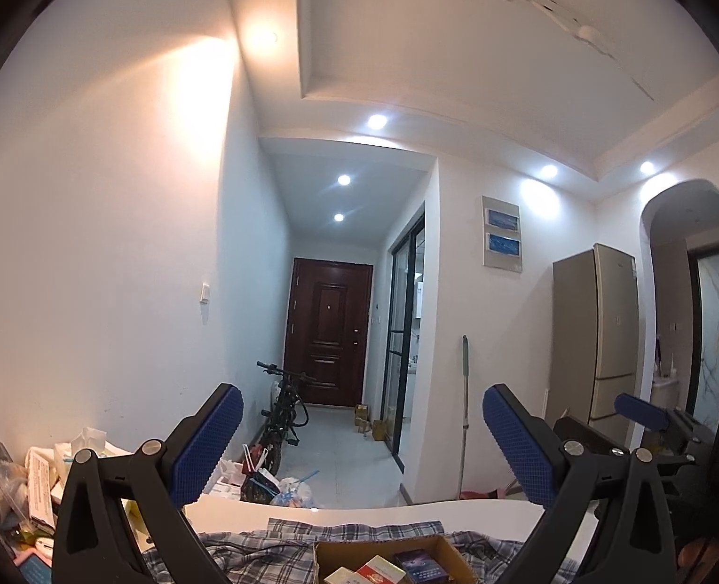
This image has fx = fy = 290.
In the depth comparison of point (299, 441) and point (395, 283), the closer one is point (299, 441).
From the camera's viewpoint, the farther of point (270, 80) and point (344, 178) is point (344, 178).
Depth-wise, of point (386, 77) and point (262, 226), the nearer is point (386, 77).
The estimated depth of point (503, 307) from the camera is 1.71 meters.
